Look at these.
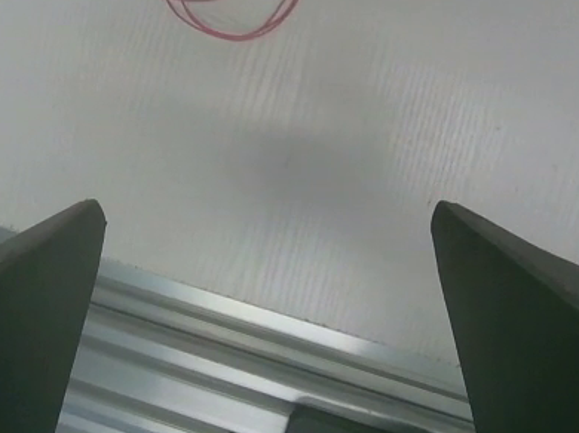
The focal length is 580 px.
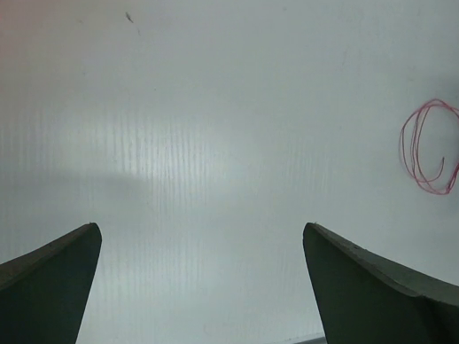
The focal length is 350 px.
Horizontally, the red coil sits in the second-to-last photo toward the left.
